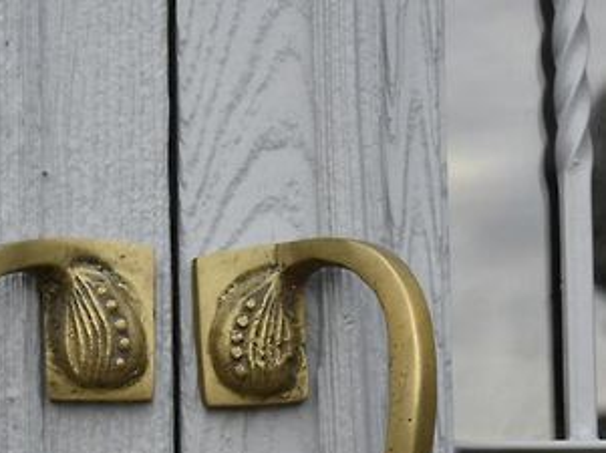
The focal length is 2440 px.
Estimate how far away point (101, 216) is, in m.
0.860
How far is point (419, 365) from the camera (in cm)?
80.4
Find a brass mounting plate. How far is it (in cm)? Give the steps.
Location: (250, 329)
Endpoints: (238, 250), (260, 405)
Apparent size = sqrt((260 - 238)**2 + (405 - 250)**2) = 157 px
True size ~ 5.5 cm
Depth = focal length * true size / apparent size = 2440 * 5.5 / 157 = 85.5 cm
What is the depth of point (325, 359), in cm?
86.0
